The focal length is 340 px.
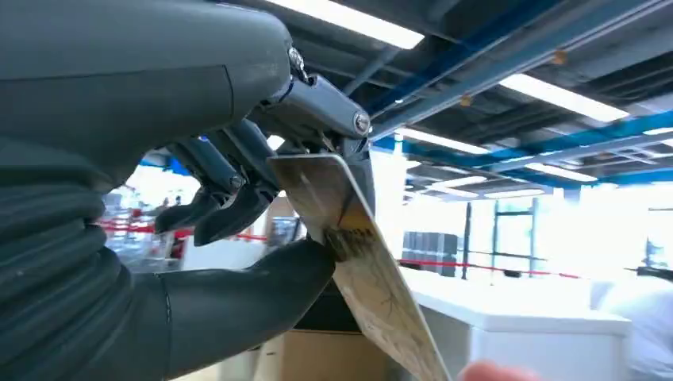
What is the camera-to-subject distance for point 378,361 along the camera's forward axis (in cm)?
70.8

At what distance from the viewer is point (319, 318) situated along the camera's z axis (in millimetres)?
675

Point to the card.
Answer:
(362, 262)
